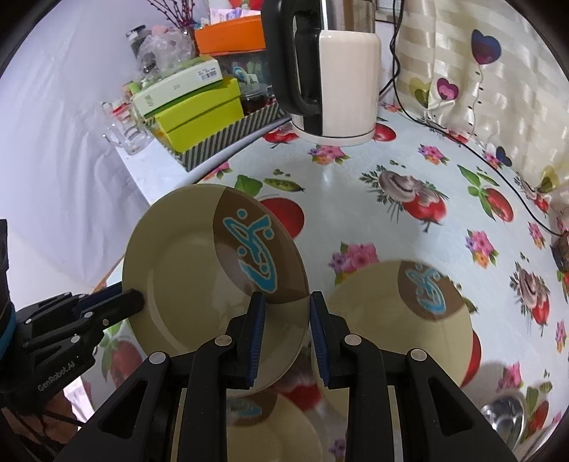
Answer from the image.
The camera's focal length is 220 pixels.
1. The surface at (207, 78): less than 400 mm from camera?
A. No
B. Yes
B.
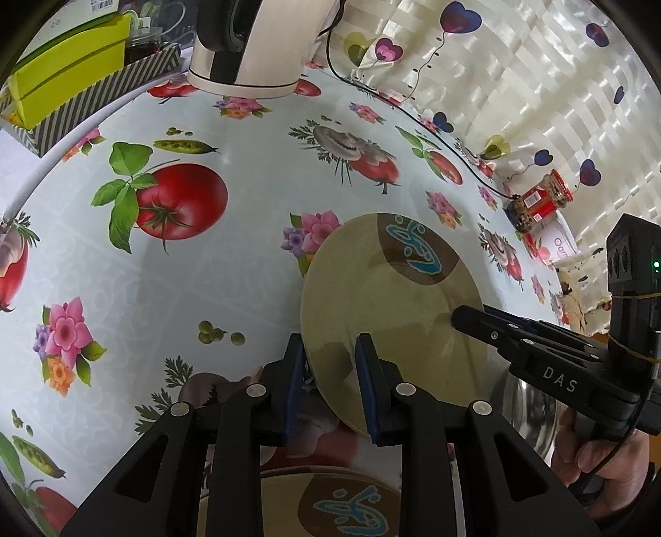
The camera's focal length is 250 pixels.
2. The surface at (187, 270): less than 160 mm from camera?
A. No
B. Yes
B.
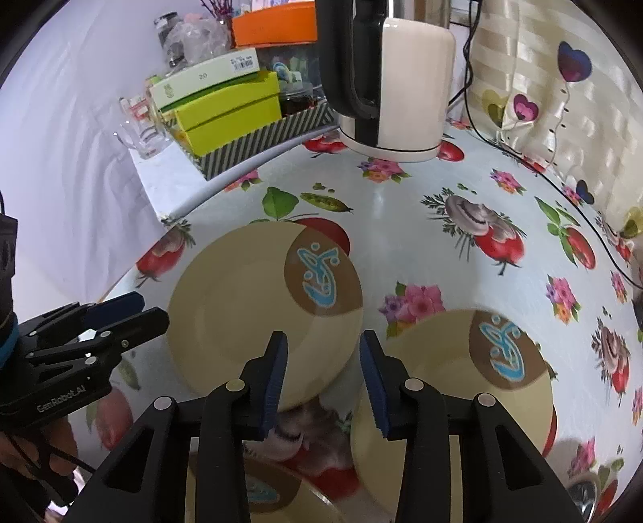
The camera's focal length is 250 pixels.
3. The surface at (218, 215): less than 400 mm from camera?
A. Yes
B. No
A.
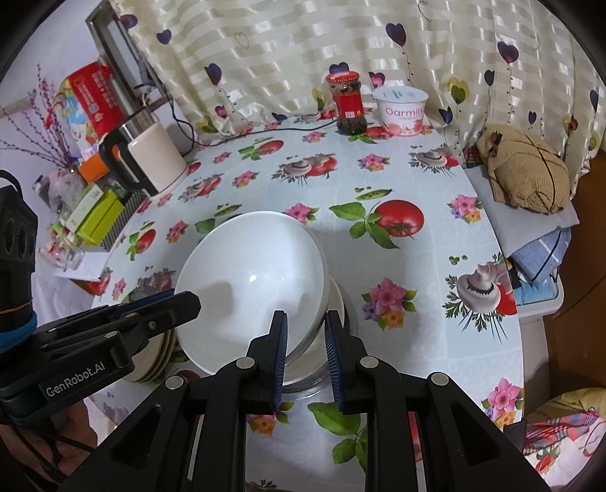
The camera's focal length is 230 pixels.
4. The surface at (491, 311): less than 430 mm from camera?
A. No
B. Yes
B.
